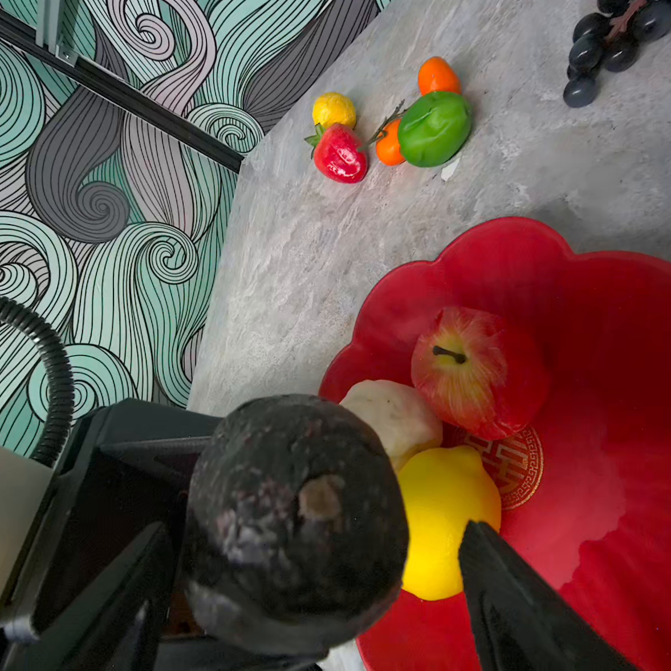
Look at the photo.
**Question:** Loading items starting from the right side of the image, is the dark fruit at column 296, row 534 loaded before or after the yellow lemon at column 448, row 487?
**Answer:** After

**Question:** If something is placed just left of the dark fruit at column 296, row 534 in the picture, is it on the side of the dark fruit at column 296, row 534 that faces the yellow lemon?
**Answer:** No

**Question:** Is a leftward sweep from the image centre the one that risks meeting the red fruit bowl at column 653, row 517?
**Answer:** No

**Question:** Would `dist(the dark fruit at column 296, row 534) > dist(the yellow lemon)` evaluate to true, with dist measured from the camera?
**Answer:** No

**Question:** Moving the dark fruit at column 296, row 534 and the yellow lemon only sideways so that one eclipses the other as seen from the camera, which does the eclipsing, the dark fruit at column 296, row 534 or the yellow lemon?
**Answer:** The dark fruit

